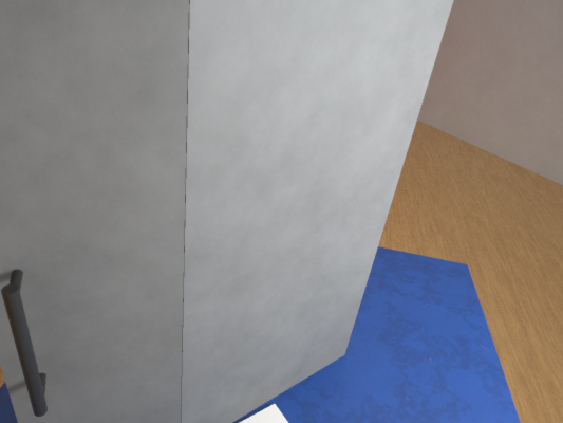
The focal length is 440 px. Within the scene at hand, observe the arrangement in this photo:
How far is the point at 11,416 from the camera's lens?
1.881 feet

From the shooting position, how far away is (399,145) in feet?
1.748

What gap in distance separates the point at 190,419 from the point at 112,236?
0.304 m

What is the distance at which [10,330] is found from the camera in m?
0.360

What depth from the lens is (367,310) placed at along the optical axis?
843 millimetres

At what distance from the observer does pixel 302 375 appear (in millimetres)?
679

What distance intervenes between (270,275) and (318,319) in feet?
0.530

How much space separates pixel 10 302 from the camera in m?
0.307

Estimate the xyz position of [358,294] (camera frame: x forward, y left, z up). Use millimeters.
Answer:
(662, -115, -124)

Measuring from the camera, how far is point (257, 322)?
1.724 ft

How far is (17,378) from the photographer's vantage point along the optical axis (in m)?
0.390

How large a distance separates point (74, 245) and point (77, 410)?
0.206 m

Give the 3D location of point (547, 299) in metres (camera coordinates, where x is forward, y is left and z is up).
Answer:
(2.146, -1.274, -0.423)

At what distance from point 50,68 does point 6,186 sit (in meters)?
0.090

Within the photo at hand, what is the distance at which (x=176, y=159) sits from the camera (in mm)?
333

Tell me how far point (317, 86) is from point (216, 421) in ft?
1.466

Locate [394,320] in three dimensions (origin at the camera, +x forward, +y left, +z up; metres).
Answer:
(0.829, -0.211, -0.204)
